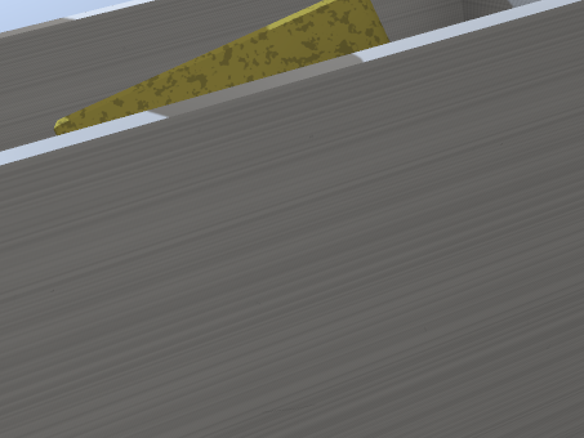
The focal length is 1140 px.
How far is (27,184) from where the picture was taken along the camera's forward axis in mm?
292

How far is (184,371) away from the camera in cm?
32.6

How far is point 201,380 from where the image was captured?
32.9 centimetres

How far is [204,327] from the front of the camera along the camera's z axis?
32.5cm

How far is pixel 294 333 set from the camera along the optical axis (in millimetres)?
338

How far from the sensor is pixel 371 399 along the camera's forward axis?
0.356 m

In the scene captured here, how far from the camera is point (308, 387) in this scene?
13.59 inches

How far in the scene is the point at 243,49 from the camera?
1.206 feet
